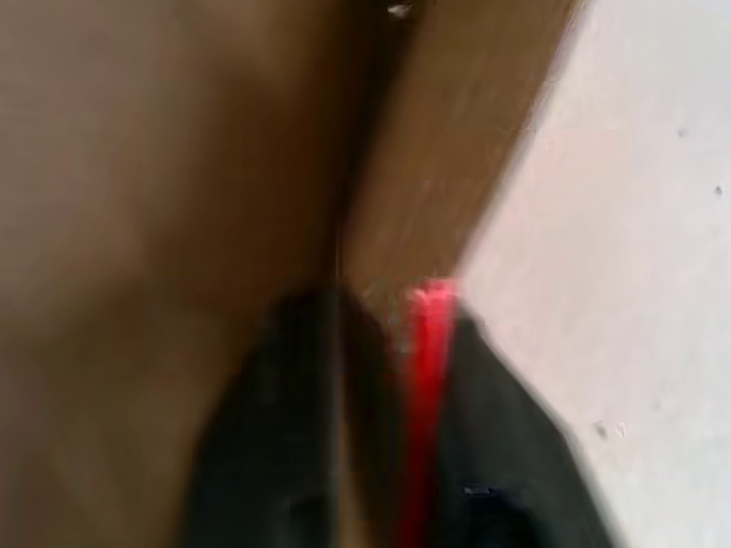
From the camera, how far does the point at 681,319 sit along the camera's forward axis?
127mm

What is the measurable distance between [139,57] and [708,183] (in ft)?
0.368

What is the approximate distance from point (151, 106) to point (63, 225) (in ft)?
0.076

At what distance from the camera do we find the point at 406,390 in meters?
0.069

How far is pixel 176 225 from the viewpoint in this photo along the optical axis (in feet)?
0.310

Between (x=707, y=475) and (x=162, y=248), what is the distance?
11.7cm

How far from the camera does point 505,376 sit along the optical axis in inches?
2.77

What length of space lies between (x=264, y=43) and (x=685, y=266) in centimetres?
9.4

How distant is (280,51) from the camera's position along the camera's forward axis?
102 millimetres

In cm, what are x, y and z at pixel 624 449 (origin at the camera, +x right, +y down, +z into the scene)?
(5.3, 3.6, 12.8)

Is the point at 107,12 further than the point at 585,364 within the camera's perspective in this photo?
No

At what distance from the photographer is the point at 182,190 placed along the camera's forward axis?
0.312 ft

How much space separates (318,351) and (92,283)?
4.0 centimetres

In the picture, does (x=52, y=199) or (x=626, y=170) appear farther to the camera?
(x=626, y=170)

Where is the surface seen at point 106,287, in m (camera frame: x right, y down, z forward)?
(-0.039, 0.002, 0.089)

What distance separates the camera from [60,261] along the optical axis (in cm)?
8.6

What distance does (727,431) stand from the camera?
0.129 metres

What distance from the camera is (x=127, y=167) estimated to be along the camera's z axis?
9.1cm

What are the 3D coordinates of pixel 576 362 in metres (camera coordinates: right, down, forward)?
(0.043, 0.018, 0.127)

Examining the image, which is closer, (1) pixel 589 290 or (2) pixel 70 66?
(2) pixel 70 66
